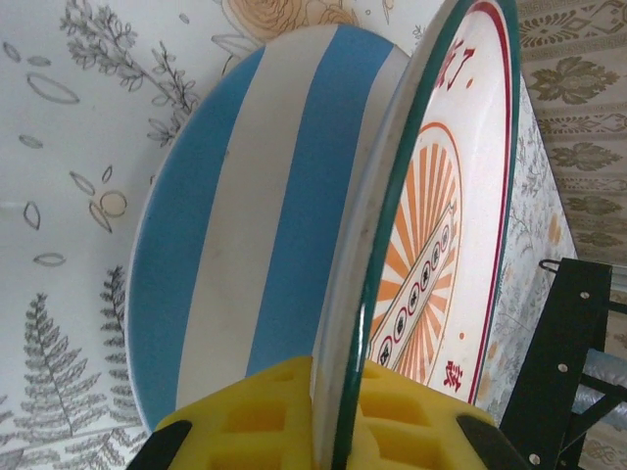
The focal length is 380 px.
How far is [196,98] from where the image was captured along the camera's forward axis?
0.123 m

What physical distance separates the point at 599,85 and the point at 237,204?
408 millimetres

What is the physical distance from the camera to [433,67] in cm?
6.8

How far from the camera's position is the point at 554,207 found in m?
0.489

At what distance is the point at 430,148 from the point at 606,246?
2.406 ft

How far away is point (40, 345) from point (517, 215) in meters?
0.398

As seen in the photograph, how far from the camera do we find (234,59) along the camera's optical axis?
0.130 meters

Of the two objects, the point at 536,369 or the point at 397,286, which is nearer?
the point at 397,286

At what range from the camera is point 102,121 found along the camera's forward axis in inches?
4.10

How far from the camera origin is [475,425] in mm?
61

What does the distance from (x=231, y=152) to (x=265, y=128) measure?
0.52 inches

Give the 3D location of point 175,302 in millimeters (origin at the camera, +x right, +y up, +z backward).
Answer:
(-42, -20, -114)

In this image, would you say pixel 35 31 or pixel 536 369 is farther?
pixel 536 369

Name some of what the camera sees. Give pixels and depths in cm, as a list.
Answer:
- blue-and-white striped plate (235, 206): 11.8 cm

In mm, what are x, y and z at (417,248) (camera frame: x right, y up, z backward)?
(39, -5, -148)

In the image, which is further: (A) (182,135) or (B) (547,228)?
(B) (547,228)

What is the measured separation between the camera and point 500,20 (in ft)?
0.400

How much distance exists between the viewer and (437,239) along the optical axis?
16.3 centimetres
